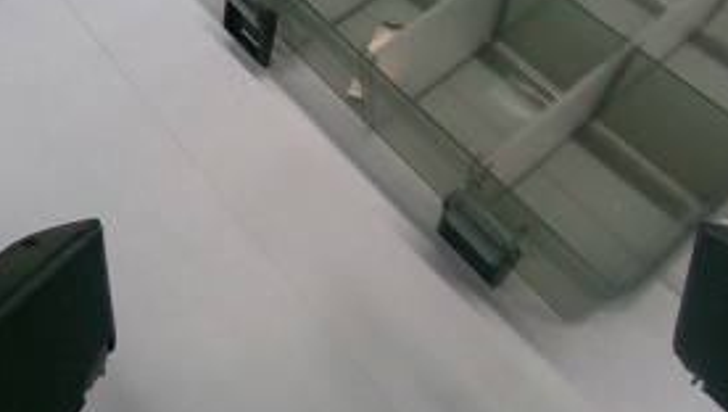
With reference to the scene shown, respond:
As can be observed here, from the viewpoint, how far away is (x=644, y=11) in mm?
229

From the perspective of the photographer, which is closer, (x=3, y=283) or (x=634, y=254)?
(x=3, y=283)

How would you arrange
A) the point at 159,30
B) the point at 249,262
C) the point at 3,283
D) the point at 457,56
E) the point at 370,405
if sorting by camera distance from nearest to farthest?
the point at 3,283 → the point at 370,405 → the point at 249,262 → the point at 457,56 → the point at 159,30

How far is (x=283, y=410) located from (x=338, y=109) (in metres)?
0.108

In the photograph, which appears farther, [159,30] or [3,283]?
[159,30]

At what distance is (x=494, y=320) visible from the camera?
180 mm

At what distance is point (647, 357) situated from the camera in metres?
0.175

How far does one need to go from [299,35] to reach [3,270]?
0.151 meters

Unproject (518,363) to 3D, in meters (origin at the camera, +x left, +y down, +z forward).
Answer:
(-0.047, 0.048, 0.175)

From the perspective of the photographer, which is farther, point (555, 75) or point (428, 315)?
point (555, 75)

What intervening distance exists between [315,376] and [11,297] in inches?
4.74

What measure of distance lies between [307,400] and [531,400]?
67mm

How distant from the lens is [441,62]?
207 mm

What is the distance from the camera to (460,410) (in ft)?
0.556

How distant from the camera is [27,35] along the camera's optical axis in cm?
23.6

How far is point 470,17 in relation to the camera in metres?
0.197

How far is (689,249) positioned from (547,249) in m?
0.066

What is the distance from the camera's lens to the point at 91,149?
0.211 metres

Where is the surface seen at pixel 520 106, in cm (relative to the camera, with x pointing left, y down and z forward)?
(-5.7, -3.6, 21.2)

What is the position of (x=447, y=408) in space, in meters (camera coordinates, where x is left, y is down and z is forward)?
(-0.024, 0.060, 0.170)

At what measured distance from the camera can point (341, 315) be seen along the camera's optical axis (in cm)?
18.2

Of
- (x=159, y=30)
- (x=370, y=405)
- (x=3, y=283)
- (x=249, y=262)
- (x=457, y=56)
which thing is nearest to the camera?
(x=3, y=283)

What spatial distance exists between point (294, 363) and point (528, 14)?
141mm
